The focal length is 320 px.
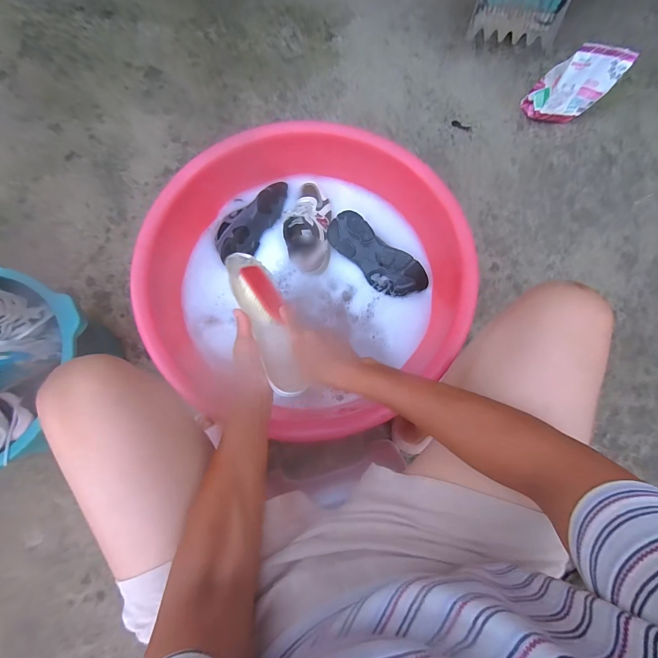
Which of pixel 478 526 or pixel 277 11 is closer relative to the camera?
pixel 478 526

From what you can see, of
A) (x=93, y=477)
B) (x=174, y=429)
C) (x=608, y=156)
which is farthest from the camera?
(x=608, y=156)

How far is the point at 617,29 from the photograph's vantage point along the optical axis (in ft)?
3.580

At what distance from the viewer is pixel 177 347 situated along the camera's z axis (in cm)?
65.2

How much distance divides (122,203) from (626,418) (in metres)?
1.446

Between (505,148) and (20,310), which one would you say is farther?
(505,148)

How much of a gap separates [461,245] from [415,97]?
2.194 feet

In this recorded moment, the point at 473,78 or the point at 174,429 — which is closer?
the point at 174,429

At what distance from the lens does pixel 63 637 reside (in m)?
0.671

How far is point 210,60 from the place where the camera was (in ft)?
3.400

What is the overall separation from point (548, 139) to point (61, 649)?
5.896ft

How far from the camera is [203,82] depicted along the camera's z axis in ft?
3.334

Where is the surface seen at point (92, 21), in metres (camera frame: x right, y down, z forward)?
(-0.814, -1.056, 1.095)

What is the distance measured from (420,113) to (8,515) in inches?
60.09

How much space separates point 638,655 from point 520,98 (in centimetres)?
131.7

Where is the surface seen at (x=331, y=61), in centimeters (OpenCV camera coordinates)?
(0.7, -88.0, 104.8)

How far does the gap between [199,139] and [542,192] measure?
103.5 centimetres

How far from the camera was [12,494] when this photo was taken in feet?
2.388

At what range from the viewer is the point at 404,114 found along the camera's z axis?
1.009m

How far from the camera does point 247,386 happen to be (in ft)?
1.331

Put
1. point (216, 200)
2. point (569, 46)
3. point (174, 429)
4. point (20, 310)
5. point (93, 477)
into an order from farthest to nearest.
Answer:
point (569, 46)
point (216, 200)
point (20, 310)
point (174, 429)
point (93, 477)

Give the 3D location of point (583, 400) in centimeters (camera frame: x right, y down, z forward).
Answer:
(26.9, 7.5, 33.6)

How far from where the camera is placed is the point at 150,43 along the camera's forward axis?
1046 mm
